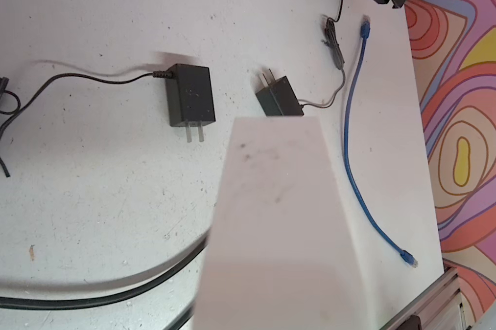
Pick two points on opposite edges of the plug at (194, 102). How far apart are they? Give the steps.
True size: about 4.0 cm
Opposite edges: (168, 105), (213, 100)
Size in the image = sqrt((213 - 168)^2 + (105 - 100)^2) = 45 px
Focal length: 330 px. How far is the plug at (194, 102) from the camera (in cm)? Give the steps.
Depth = focal length * true size / size in the image = 330 * 4.0 / 45 = 29.3 cm
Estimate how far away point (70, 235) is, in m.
0.24
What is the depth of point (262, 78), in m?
0.39
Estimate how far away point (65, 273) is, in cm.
23.6
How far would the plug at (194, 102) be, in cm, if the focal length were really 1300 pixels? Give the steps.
Depth = focal length * true size / size in the image = 1300 * 4.0 / 45 = 115.6 cm
